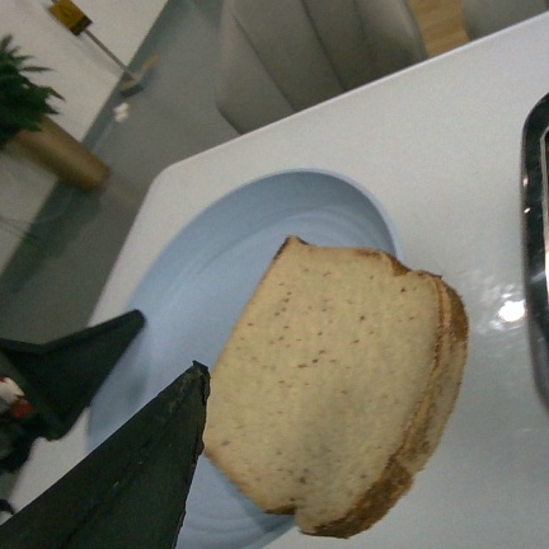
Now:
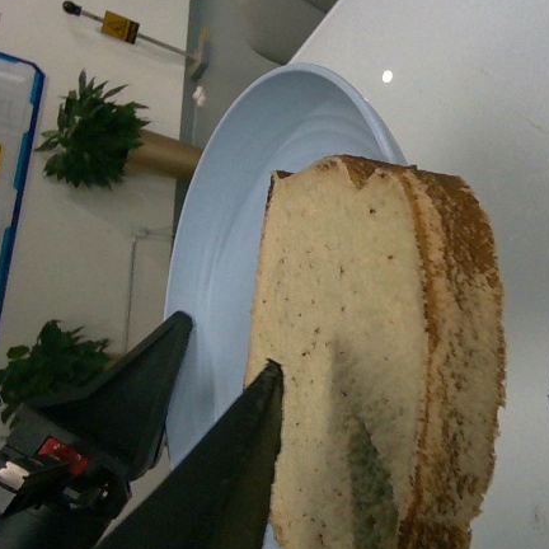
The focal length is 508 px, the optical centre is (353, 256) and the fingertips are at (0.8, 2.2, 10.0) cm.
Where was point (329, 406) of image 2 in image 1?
[325, 400]
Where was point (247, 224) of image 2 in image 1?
[228, 263]
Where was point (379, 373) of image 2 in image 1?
[383, 381]
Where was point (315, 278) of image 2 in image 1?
[327, 319]
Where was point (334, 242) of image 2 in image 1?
[359, 300]
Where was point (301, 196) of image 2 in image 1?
[328, 263]
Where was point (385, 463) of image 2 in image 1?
[378, 429]
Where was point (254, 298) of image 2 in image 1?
[239, 320]
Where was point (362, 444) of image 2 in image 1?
[358, 421]
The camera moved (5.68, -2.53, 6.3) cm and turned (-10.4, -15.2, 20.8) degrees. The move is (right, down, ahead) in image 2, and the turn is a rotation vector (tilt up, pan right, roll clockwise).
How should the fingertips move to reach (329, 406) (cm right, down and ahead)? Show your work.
Same point in image 1: (325, 400)
Lens distortion: small
Without the rotation = (325, 400) rotated by (10.4, 15.2, -20.8) degrees = (494, 285)
Disparity in x = 494 − 329 = 165 px
Pixels from centre = 494 − 353 = 141 px
Depth = (focal length × move right − pixels from centre × move ahead) ÷ disparity = (508 × 5.68 − 141 × 6.3) ÷ 165 = (2885.44 − 888.3) ÷ 165 = 1997.14 ÷ 165 = 12.1 cm
Right of the camera = (x − centre x) × depth ÷ focal length = (329 − 353) × 12.1 ÷ 508 = -0.6 cm
Down from the camera = (y − centre y) × depth ÷ focal length = (406 − 256) × 12.1 ÷ 508 = 3.6 cm
From the fingertips = (right, down, depth) − fingertips = (-0.6, 3.6, 12.1) − (0.8, 2.2, 10.0) = (-1.4, 1.4, 2.1) cm
Between the fingers? no
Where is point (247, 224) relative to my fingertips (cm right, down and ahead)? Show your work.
Same point in image 1: (228, 263)
Lens distortion: small
Without the rotation = (228, 263) rotated by (10.4, 15.2, -20.8) degrees = (356, 192)
Disparity in x = 356 − 247 = 109 px
Pixels from centre = 356 − 353 = 3 px
Depth = (focal length × move right − pixels from centre × move ahead) ÷ disparity = (508 × 5.68 − 3 × 6.3) ÷ 109 = (2885.44 − 18.9) ÷ 109 = 2866.54 ÷ 109 = 26.3 cm
Right of the camera = (x − centre x) × depth ÷ focal length = (247 − 353) × 26.3 ÷ 508 = -5.5 cm
Down from the camera = (y − centre y) × depth ÷ focal length = (224 − 256) × 26.3 ÷ 508 = -1.7 cm
From the fingertips = (right, down, depth) − fingertips = (-5.5, -1.7, 26.3) − (0.8, 2.2, 10.0) = (-6.3, -3.9, 16.3) cm
Between the fingers? no
